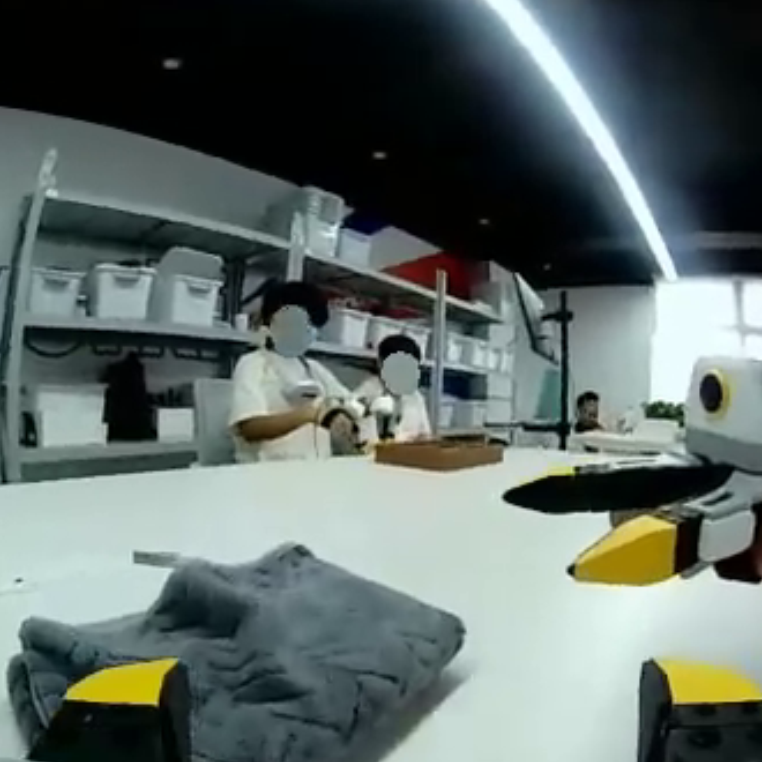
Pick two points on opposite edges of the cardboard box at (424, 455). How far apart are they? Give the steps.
Actual size ~ 37.9 cm
Edge pixels: (375, 458), (502, 452)
Apparent size = sqrt((502 - 375)**2 + (458 - 452)**2) = 127 px
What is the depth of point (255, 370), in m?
1.635
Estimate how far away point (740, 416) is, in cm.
22.6
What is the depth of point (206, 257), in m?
2.150
